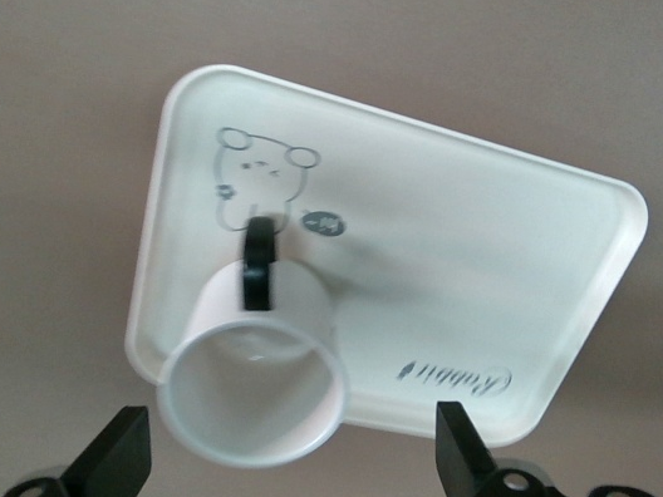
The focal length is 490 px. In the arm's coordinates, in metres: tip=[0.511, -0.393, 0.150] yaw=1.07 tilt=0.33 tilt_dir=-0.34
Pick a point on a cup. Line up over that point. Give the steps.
Cup: at (254, 383)
Going straight down, the gripper lands at: (296, 231)
Gap right in the image ≈ -0.031 m
Gap up in the image ≈ -0.091 m
Image right, in the arm's axes = (cos(yaw), sin(yaw)) = (cos(1.07), sin(1.07)) = (0.480, 0.877)
Image up, in the arm's axes = (-sin(yaw), cos(yaw)) = (-0.877, 0.480)
Move = gap right · image right + gap up · image up = -0.031 · (0.480, 0.877) + (-0.091) · (-0.877, 0.480) = (0.065, -0.071) m
Target = tip + move = (0.511, -0.393) + (0.065, -0.071) = (0.576, -0.464) m
Distance to move = √(0.065² + (-0.071)²) = 0.096 m
Lined up already (within 0.02 m)? 0.096 ≥ 0.02, so no
